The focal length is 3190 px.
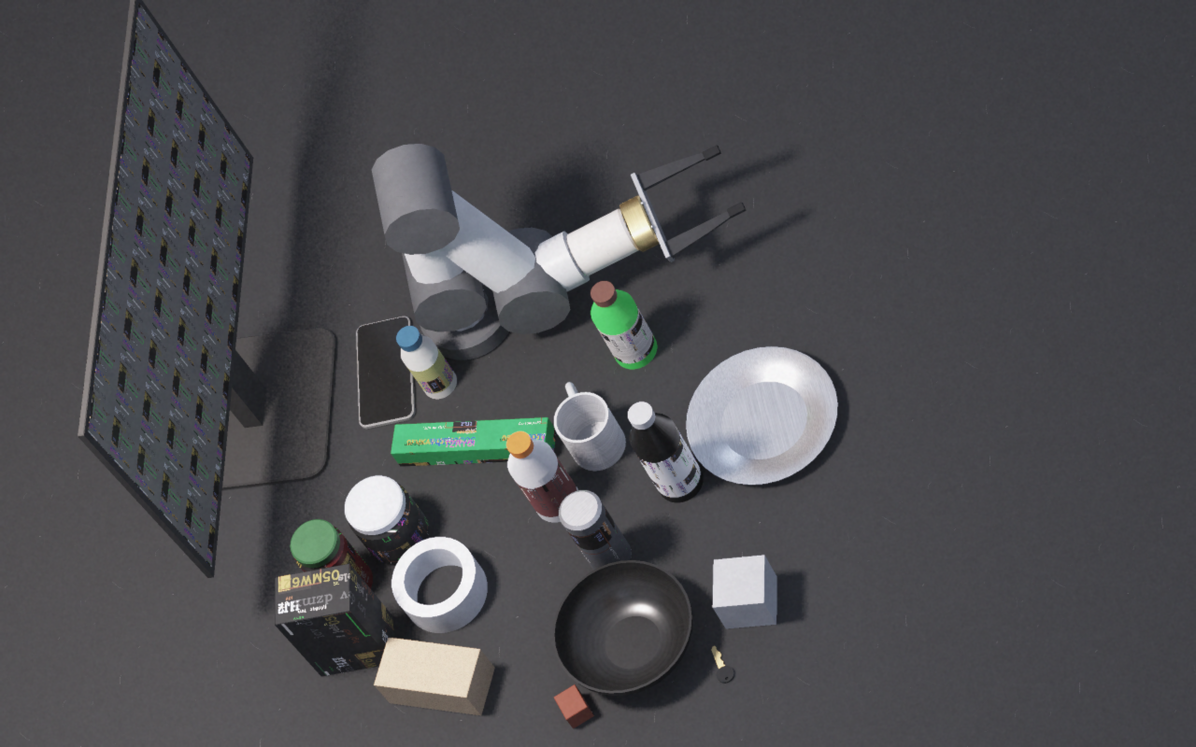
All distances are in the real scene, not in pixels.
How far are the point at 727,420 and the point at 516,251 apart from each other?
334mm

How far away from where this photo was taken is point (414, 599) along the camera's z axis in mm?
3894

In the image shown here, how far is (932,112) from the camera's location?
158.81 inches

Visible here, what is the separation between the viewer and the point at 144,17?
3.845 meters

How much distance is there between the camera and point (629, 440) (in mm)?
3930

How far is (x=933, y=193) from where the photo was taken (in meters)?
3.974

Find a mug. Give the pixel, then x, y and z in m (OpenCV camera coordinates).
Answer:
(589, 429), at (-0.011, 0.070, 3.949)

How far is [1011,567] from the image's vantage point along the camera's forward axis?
12.127 ft

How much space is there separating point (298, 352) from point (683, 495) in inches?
23.22

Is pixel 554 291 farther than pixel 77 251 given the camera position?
No

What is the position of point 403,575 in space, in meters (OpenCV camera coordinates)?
(-0.237, 0.246, 3.873)

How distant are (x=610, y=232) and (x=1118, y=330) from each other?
2.080ft

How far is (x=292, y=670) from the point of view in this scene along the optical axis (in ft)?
12.828

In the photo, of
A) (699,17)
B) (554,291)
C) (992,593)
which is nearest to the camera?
(992,593)

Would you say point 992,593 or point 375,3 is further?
point 375,3

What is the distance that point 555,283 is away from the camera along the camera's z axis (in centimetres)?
395.4

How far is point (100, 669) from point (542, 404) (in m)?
0.646

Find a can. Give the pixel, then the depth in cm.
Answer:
(593,529), 374.3 cm

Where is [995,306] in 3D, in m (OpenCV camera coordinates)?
(0.483, -0.081, 3.870)
